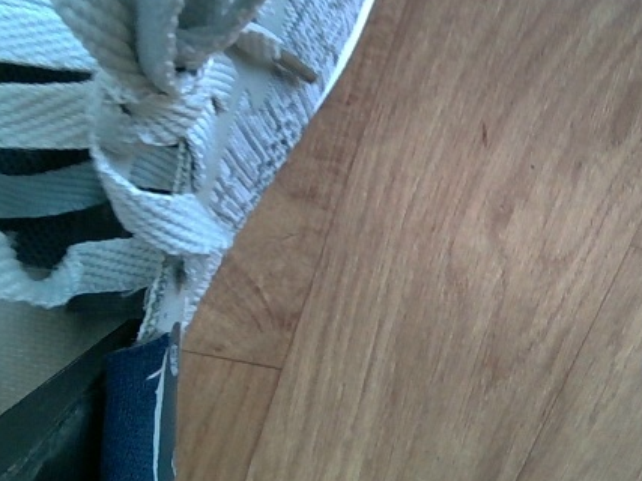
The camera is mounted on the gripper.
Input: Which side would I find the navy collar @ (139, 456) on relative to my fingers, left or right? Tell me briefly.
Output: Confirmed: left.
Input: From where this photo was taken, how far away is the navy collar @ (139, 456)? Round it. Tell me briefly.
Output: About 8 cm from the camera.
